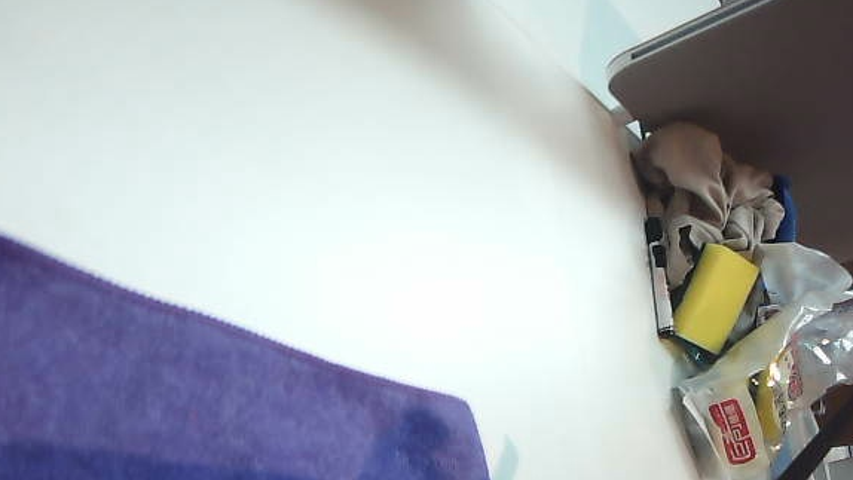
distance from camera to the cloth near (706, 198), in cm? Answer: about 72.3 centimetres
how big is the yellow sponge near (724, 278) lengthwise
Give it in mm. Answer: about 100 millimetres
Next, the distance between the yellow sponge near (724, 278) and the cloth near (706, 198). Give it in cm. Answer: about 9.0 centimetres
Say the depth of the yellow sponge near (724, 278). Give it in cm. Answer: about 70.3 centimetres
